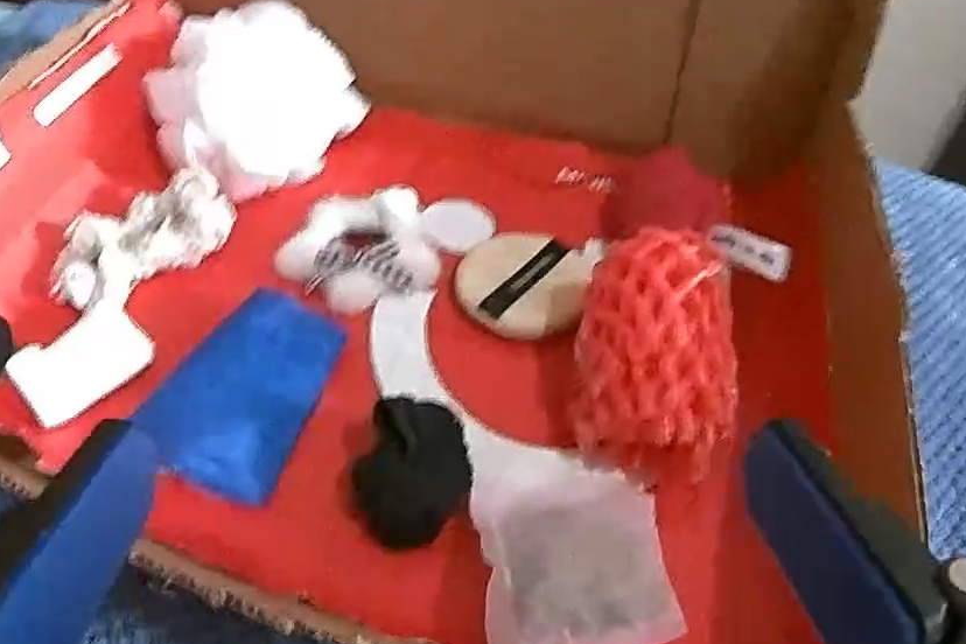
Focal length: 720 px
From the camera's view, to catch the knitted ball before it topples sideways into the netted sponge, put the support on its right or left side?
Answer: right
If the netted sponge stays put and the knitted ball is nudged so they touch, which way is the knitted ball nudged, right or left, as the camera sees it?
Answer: right
